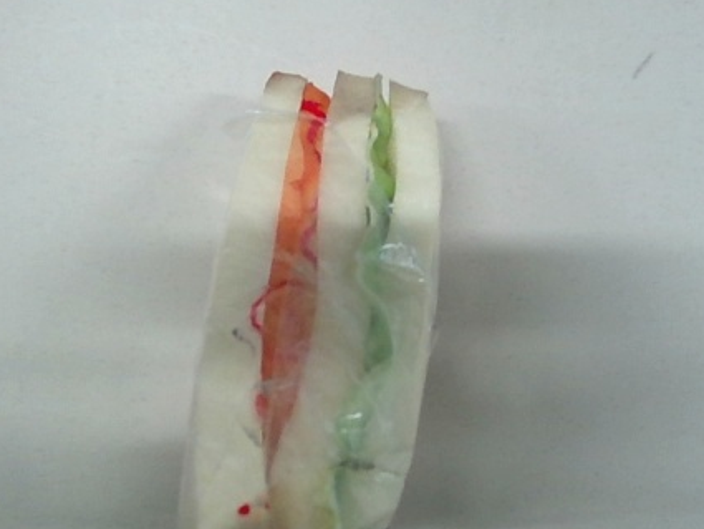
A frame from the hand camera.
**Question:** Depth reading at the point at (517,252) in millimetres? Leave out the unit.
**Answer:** 223

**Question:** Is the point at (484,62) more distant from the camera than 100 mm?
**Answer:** Yes

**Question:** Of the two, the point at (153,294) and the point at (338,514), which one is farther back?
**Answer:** point at (153,294)

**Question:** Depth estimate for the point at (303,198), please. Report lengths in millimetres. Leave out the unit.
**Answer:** 120

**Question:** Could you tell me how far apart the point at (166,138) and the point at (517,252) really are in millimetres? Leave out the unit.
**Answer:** 123

